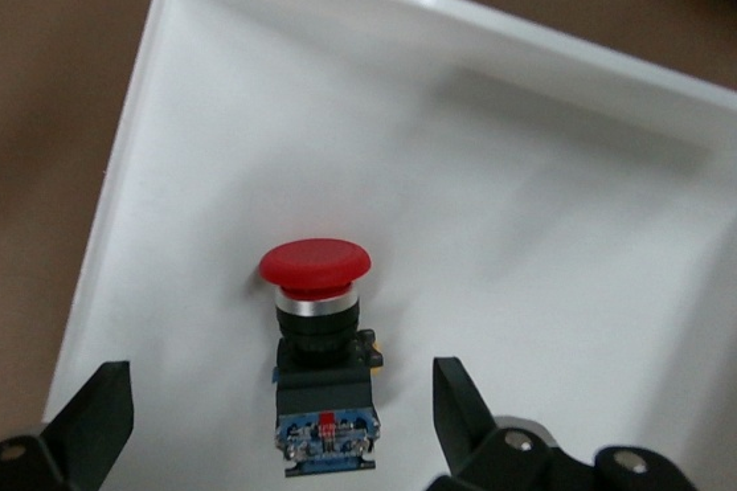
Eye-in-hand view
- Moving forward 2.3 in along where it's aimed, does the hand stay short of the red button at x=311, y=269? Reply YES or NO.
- NO
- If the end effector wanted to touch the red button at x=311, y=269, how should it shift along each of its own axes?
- 0.4 in to the right, 1.0 in up, 0.9 in forward
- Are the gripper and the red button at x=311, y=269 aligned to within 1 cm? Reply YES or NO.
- NO
